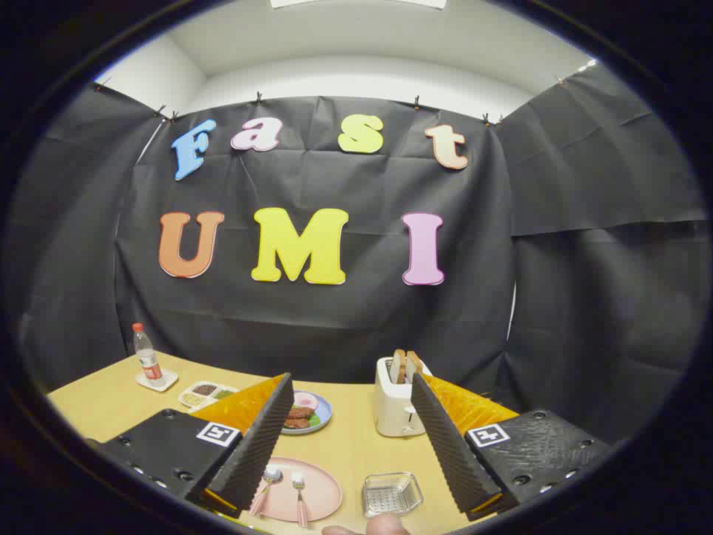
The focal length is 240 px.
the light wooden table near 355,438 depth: 39.0 cm
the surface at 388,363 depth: 55.2 cm
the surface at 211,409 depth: 7.8 cm
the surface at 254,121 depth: 78.5 cm
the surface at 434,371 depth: 79.6 cm
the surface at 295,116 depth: 80.5 cm
